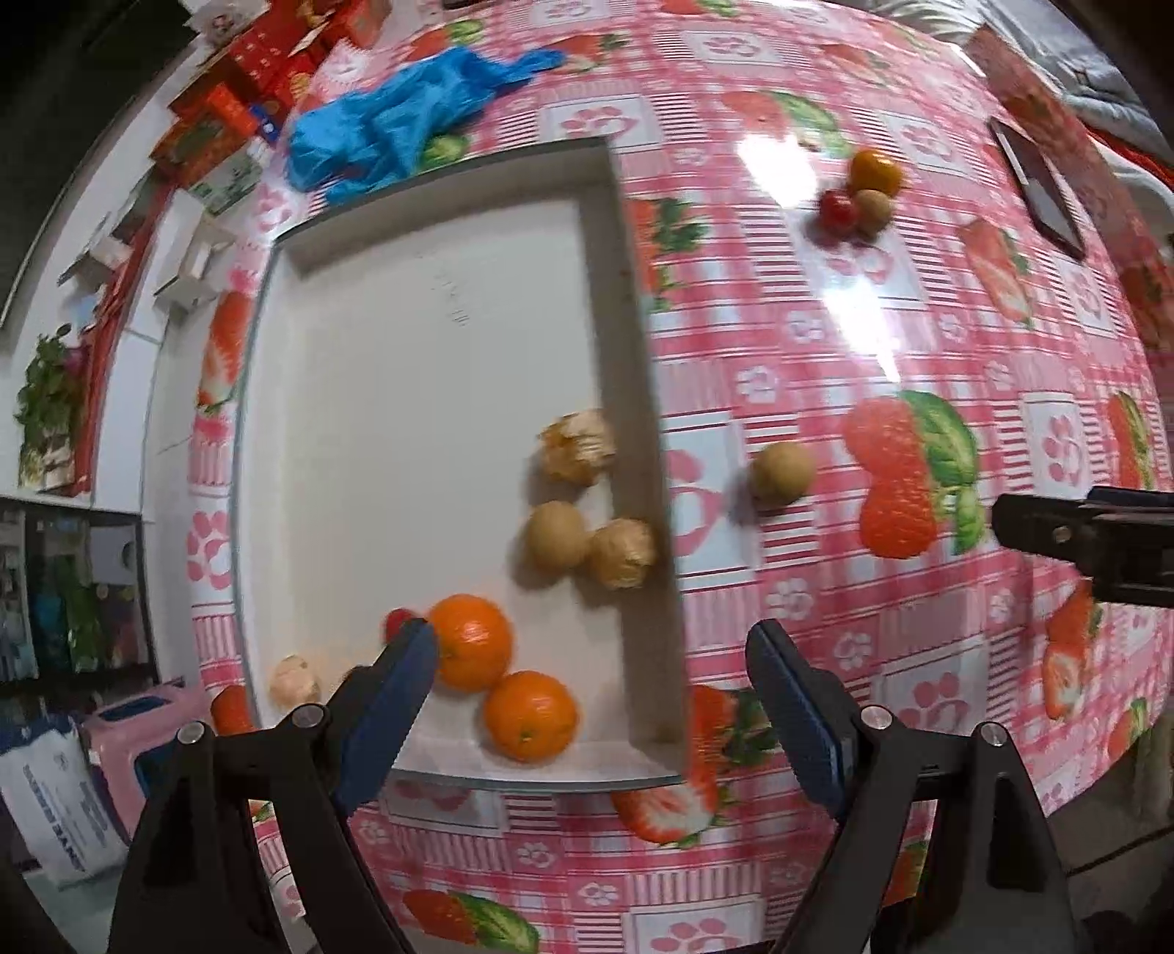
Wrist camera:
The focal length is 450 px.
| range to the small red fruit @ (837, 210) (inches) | 6.8 |
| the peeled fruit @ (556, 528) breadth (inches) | 0.9 |
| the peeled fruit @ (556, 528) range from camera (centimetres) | 16.7 |
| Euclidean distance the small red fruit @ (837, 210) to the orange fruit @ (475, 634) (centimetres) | 26.3 |
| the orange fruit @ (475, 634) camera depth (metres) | 0.160 |
